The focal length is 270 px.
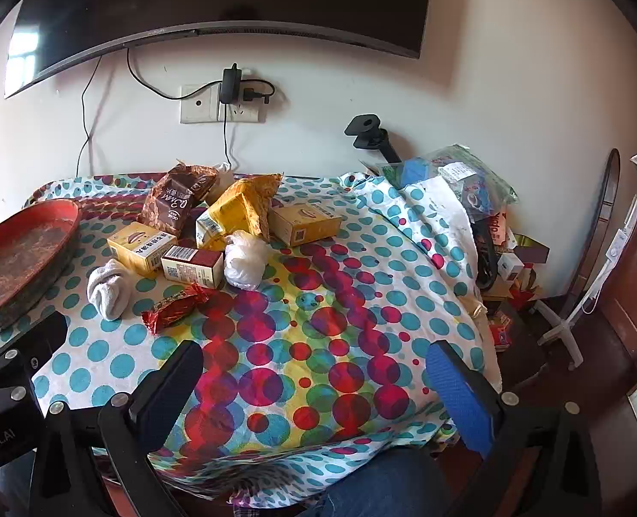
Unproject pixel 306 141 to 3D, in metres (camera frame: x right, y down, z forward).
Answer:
(-0.026, -0.256, 0.536)

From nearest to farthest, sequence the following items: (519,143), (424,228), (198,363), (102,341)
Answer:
(198,363) < (102,341) < (424,228) < (519,143)

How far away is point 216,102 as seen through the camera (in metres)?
0.44

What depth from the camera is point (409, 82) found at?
0.48 metres

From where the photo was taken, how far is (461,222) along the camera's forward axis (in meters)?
0.41

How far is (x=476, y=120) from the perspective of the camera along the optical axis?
1.793ft

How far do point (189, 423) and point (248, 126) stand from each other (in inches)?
20.91

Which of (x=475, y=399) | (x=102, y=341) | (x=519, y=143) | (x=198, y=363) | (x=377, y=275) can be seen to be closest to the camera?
(x=475, y=399)

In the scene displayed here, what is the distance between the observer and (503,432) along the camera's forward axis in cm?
4.8

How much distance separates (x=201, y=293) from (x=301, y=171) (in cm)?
42.2

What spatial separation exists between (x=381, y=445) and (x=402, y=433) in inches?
0.93

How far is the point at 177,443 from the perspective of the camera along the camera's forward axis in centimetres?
12.9

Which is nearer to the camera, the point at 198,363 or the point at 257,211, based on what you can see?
the point at 198,363

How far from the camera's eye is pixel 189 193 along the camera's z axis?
0.31 metres

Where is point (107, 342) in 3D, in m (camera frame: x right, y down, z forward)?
(-0.191, 0.075, 0.174)

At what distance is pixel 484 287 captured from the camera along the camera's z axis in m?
0.41

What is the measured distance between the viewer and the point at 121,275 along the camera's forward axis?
209mm

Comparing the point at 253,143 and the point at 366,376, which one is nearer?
the point at 366,376

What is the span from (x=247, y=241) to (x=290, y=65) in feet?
1.34

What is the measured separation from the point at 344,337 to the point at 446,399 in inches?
5.82

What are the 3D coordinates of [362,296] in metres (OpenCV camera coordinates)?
(0.048, 0.040, 0.280)

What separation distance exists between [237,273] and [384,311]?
0.496 feet

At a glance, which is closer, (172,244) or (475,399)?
(475,399)
